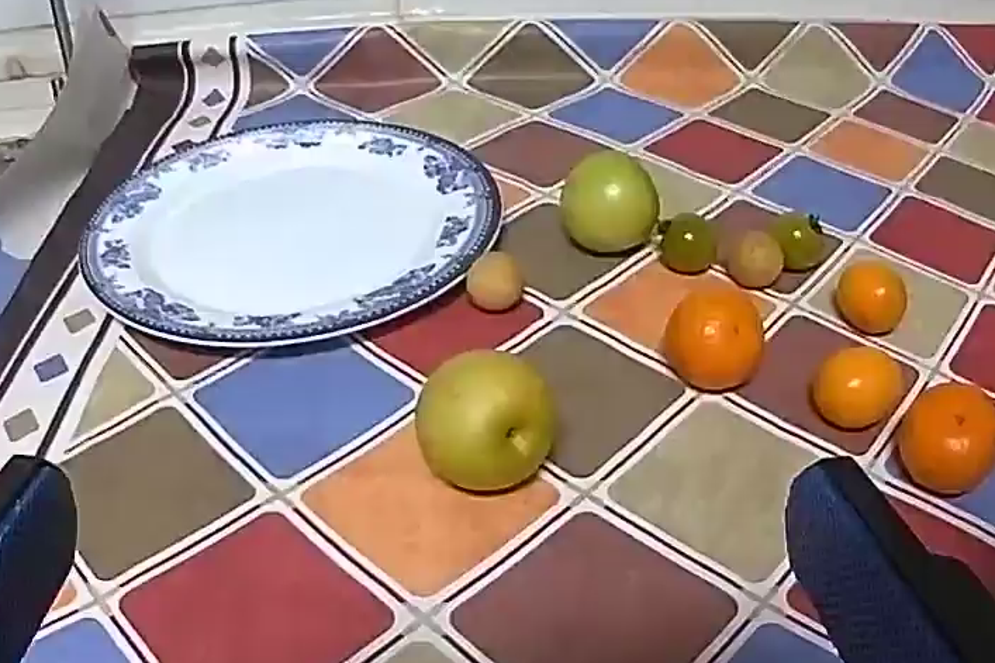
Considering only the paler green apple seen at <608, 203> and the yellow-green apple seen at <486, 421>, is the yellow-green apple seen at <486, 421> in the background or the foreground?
the foreground
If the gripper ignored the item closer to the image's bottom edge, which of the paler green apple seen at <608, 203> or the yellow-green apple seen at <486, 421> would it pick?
the paler green apple
